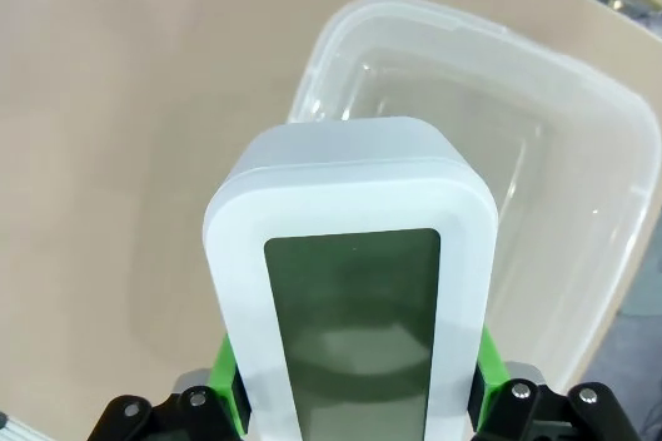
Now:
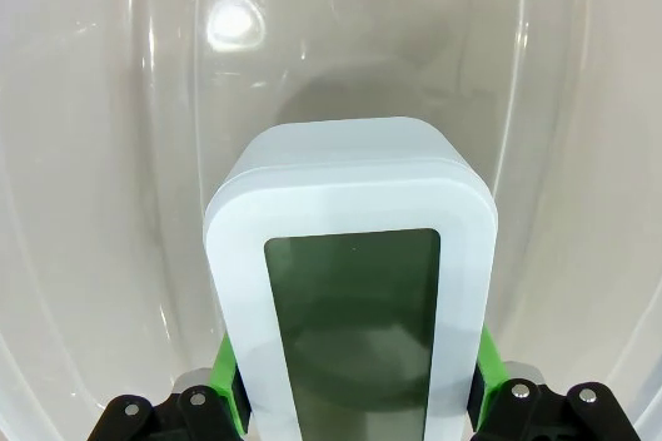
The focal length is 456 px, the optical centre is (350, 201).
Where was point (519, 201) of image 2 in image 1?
[504, 248]
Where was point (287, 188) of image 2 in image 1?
moved
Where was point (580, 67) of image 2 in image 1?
[544, 184]
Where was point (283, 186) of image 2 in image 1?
moved
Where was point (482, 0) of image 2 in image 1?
[506, 146]
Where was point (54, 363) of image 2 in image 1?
[166, 305]
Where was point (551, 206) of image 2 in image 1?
[519, 253]
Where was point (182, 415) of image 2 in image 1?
on the gripper
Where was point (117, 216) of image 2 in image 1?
hidden
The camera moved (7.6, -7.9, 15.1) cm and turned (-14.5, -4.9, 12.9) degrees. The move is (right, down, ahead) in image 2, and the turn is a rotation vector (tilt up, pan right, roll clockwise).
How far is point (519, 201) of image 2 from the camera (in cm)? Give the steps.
In image 1: (504, 248)
Lens distortion: too large to triangulate
Depth: about 17.6 cm
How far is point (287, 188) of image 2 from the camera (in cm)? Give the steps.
In image 1: it moved, so can't triangulate
Depth: about 8.7 cm
